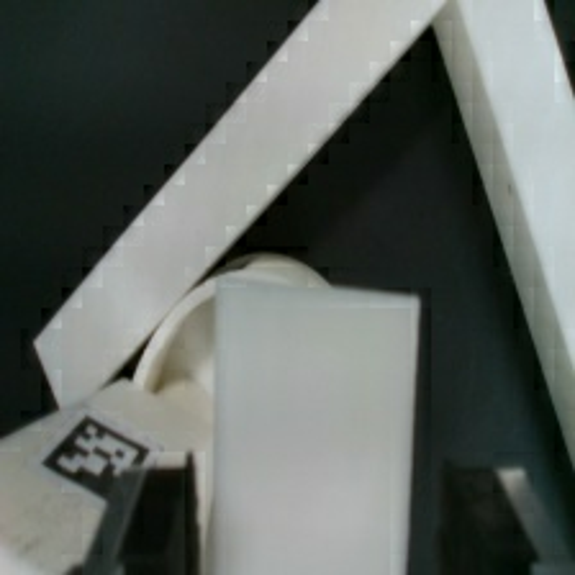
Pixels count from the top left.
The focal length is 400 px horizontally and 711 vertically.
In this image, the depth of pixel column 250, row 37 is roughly 0.155 m.
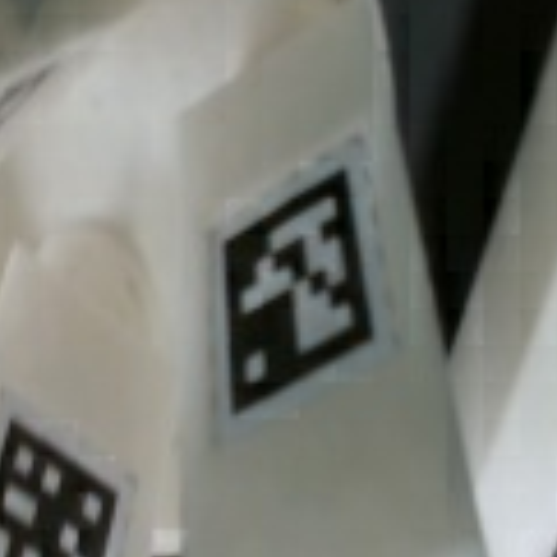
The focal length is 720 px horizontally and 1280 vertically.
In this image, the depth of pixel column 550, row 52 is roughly 0.160 m.
